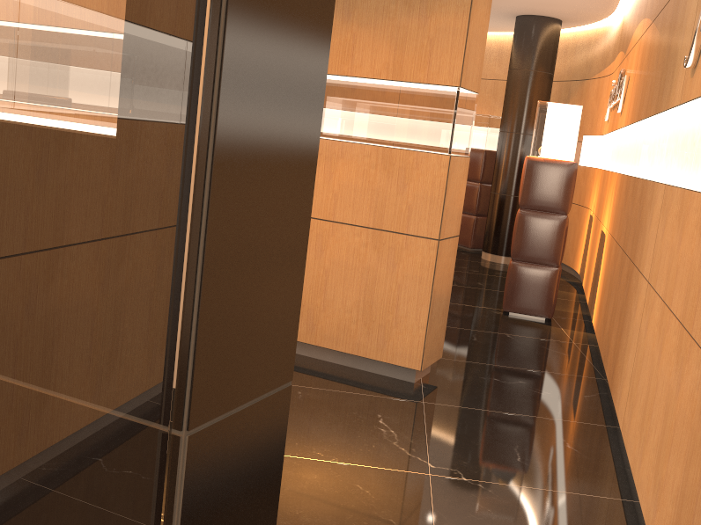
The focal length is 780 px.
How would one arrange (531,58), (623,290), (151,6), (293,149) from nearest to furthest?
(151,6), (293,149), (623,290), (531,58)

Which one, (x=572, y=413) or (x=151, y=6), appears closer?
(x=151, y=6)

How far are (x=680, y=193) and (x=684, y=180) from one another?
0.06 meters

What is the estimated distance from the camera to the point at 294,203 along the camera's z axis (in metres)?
1.65

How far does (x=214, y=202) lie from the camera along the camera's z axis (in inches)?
54.6

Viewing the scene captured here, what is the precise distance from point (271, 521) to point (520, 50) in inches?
369

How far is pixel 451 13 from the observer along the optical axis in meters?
4.55

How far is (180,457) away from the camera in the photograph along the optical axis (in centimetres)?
145

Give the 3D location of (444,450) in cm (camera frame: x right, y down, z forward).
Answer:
(47, 94, 392)

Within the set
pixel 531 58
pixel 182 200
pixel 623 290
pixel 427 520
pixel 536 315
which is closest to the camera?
pixel 182 200

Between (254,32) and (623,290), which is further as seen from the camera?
(623,290)

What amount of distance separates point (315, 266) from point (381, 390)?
3.08ft

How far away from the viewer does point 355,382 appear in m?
4.81

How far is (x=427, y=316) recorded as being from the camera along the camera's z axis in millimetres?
4801

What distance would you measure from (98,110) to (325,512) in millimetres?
2436

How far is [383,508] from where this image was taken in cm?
324

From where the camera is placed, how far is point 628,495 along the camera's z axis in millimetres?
3631

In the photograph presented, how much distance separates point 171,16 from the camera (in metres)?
1.20

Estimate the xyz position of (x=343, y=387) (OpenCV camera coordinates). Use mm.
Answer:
(-38, 750, 4702)

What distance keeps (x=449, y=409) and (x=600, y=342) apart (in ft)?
6.57

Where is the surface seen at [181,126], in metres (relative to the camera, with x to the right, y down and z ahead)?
(-0.28, -0.22, 1.29)

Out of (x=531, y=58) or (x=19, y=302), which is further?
(x=531, y=58)

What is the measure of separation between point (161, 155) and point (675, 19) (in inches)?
164
